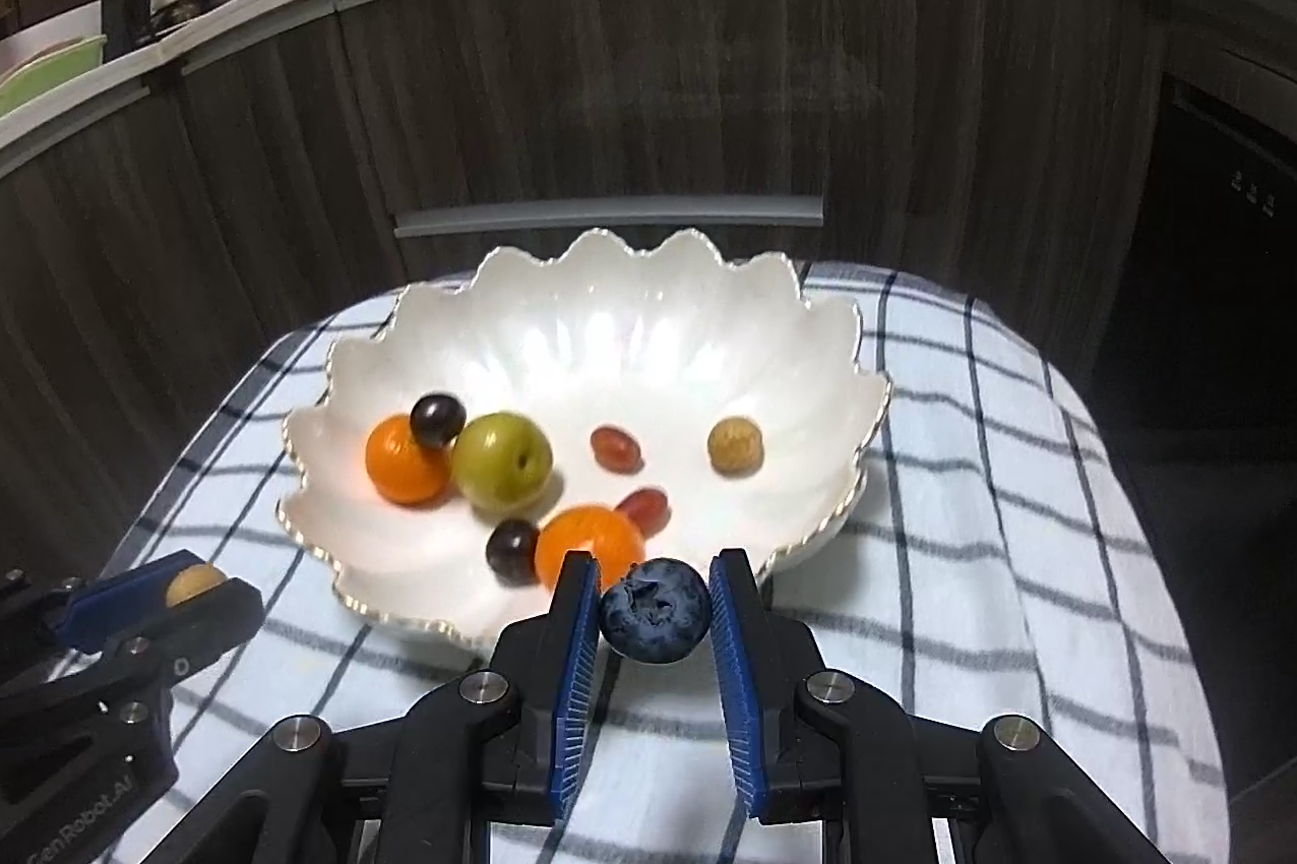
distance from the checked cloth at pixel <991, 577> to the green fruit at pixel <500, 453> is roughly 8.7 in
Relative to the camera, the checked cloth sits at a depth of 9.0 in.
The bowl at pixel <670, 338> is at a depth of 14.9 in.
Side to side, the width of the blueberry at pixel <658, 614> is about 0.8 in.
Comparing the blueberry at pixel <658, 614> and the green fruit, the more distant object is the green fruit.
